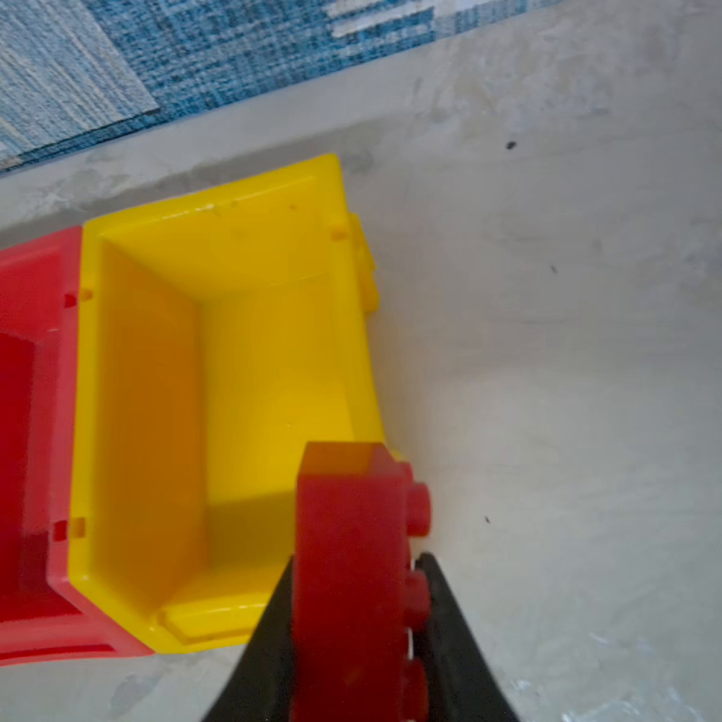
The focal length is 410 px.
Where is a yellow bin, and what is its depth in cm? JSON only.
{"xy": [230, 293], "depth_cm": 23.8}
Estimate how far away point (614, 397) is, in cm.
19.8
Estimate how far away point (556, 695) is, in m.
0.177
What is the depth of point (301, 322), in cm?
23.1
